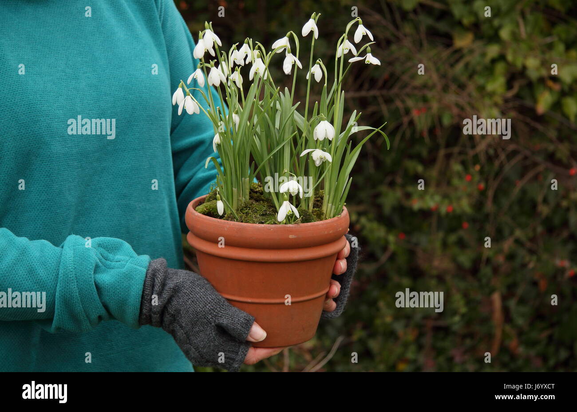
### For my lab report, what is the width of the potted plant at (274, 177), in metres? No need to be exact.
0.22 metres

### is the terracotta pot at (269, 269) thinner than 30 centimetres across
yes

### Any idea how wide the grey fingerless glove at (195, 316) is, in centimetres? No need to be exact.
7 centimetres

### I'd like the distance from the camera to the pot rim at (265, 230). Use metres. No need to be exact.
0.95 metres

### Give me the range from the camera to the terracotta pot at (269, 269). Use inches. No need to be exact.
38 inches

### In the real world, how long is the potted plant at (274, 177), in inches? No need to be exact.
14 inches

